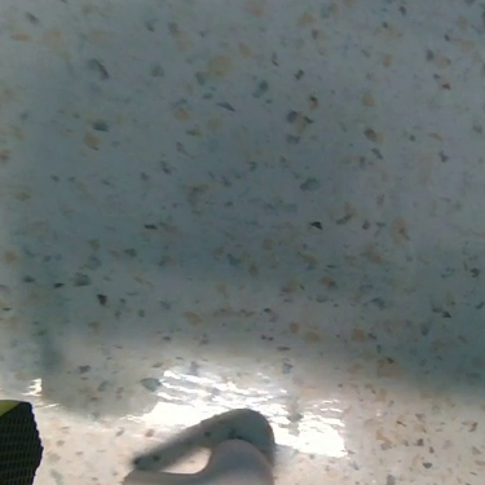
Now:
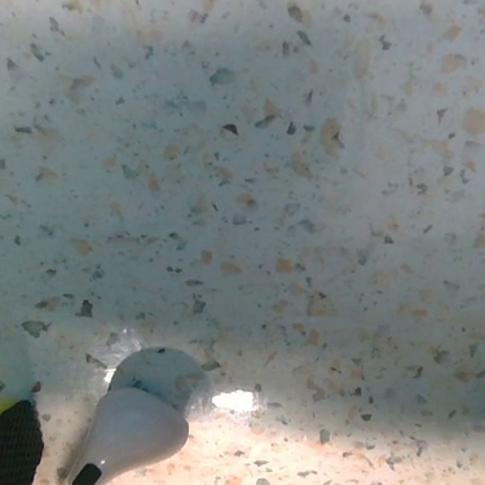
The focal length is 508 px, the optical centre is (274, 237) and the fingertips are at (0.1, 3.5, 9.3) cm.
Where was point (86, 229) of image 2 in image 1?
[196, 305]
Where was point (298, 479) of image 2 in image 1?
out of view
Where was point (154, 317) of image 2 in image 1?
[249, 376]
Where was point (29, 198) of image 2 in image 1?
[152, 280]
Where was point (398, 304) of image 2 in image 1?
[456, 368]
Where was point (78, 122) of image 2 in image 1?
[194, 220]
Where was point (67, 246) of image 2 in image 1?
[181, 318]
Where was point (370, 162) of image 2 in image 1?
[431, 251]
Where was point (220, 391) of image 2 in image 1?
[302, 439]
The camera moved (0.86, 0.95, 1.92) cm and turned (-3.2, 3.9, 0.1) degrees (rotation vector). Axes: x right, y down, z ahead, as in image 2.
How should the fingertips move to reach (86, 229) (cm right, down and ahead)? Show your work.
Same point in image 1: (196, 305)
Lens distortion: small
With the camera's turn undone = (196, 305) rotated by (3.2, -3.9, -0.1) degrees = (161, 277)
Shift in x = 161 - 86 = 75 px
Pixels from centre = 161 - 274 = -113 px
Depth = (focal length * move right - pixels from centre * move ahead) / shift = (508 * 0.86 - (-113) * 1.92) / 75 = (436.88 - (-216.96)) / 75 = 653.84 / 75 = 8.7 cm
Right of the camera = (x - centre x) * depth / focal length = (86 - 274) * 8.7 / 508 = -3.2 cm
Down from the camera = (y - centre y) * depth / focal length = (229 - 237) * 8.7 / 508 = -0.1 cm
From the fingertips = (right, down, depth) - fingertips = (-3.2, -0.1, 8.7) - (0.1, 3.5, 9.3) = (-3.3, -3.6, -0.6) cm
Would closing now pinch that exact spot? no
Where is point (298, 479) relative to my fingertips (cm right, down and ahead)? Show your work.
Same point in image 1: out of view, so can't triangulate
Depth ≈ 9.9 cm
Right of the camera = (x - centre x) * depth / focal length = (298 - 274) * 9.9 / 508 = 0.5 cm
Down from the camera = (y - centre y) * depth / focal length = (479 - 237) * 9.9 / 508 = 4.7 cm
From the fingertips = (right, down, depth) - fingertips = (0.5, 4.7, 9.9) - (0.1, 3.5, 9.3) = (0.4, 1.2, 0.6) cm
Would closing now pinch that exact spot? maybe
